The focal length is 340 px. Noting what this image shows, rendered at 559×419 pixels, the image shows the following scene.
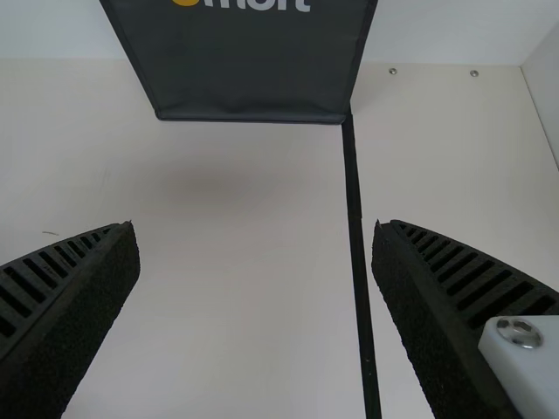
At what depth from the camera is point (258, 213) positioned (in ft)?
1.54

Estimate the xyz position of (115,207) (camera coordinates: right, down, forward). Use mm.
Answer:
(-226, -2, 470)

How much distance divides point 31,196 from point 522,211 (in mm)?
690

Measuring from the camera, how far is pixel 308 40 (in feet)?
1.32

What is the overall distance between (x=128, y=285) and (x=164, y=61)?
40.0 centimetres

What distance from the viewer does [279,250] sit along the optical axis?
1.471ft

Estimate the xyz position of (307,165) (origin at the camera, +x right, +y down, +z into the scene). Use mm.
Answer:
(39, -64, 503)

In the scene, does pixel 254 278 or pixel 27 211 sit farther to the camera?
pixel 27 211

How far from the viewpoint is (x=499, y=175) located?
50.1 centimetres

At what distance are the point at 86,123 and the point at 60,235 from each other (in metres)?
0.18

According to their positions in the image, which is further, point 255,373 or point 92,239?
point 255,373

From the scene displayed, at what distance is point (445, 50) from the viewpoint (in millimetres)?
567

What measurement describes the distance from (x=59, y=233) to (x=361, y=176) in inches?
16.56

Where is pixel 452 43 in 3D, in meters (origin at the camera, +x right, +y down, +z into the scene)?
(0.282, -0.271, 0.554)

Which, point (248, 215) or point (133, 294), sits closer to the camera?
point (133, 294)

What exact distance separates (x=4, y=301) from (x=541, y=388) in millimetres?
104

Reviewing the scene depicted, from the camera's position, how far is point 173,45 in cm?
41.1

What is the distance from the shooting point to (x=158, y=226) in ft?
1.51

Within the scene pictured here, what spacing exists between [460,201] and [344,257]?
19.0 cm

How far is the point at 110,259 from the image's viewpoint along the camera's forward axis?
0.10 meters

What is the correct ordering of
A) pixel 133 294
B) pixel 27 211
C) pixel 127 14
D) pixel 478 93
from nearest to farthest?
pixel 127 14, pixel 133 294, pixel 27 211, pixel 478 93

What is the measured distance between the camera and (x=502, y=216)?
474 mm

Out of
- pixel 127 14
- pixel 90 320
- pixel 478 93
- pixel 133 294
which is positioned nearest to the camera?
pixel 90 320
